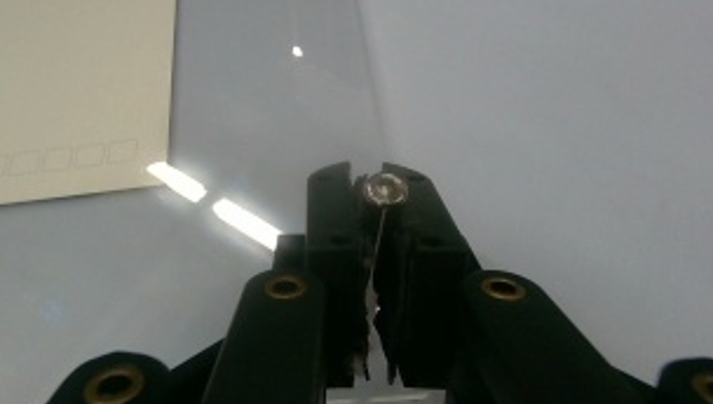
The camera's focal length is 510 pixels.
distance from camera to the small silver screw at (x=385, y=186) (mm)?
95 millimeters

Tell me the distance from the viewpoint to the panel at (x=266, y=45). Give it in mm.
187 millimeters

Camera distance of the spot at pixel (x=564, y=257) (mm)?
145 millimeters

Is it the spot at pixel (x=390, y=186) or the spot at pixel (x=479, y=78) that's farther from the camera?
the spot at pixel (x=479, y=78)

